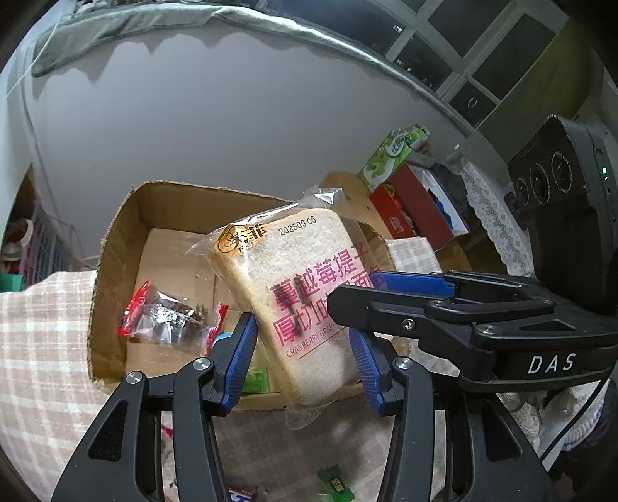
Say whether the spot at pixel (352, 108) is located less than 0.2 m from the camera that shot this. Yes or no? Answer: no
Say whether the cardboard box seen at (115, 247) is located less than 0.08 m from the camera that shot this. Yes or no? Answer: no
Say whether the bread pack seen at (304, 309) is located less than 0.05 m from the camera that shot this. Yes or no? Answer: no
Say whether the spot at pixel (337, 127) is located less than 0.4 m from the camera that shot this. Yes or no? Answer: no
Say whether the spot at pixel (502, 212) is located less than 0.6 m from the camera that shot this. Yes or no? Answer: no
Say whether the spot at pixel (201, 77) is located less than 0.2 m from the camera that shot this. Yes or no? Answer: no
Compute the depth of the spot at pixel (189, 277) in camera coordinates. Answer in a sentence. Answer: The spot at pixel (189, 277) appears at a camera distance of 0.202 m.
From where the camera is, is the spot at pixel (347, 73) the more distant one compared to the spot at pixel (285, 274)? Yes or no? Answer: yes
